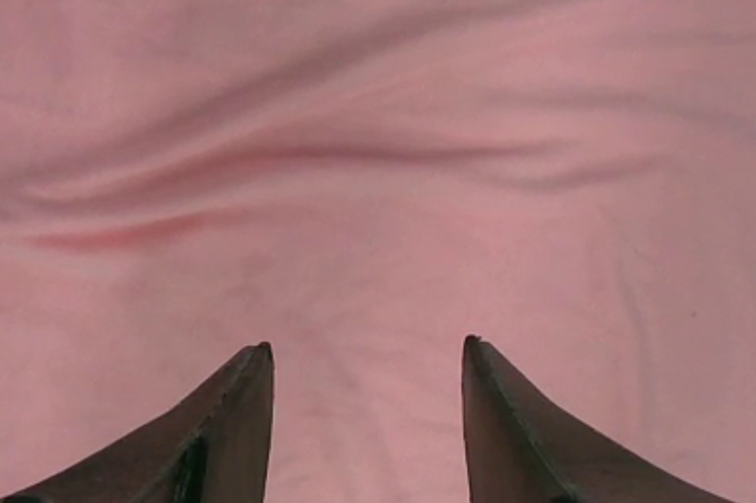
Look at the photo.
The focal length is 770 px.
Prompt: Should the end effector go left or right so it's aligned with the pink cloth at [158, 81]?
Response: Left.

Prompt: How far away along the pointing direction is the pink cloth from the gripper fingertips?
Response: 14.2 cm.

